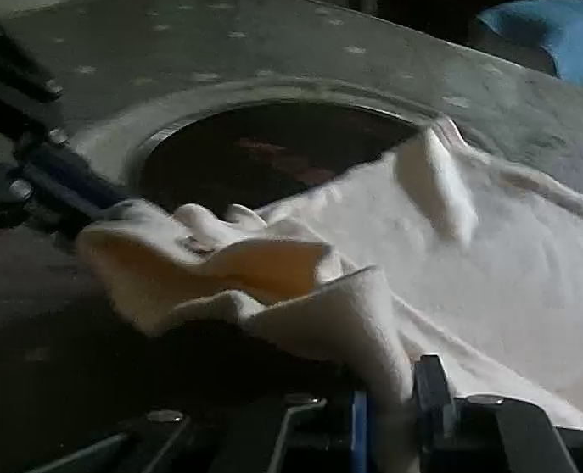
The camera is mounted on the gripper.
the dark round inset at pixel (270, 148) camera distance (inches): 18.1
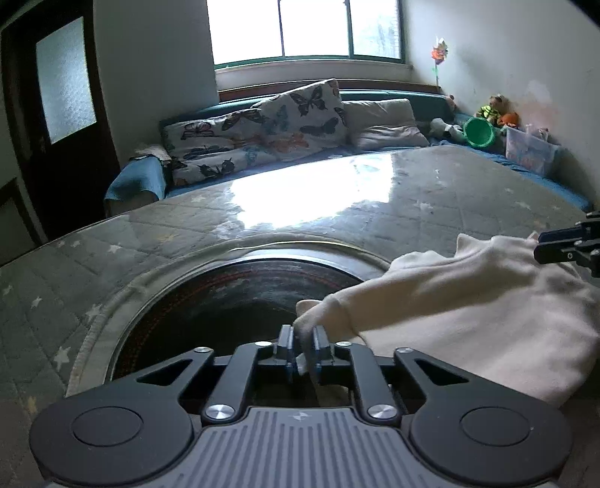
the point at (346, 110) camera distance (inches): 64.3
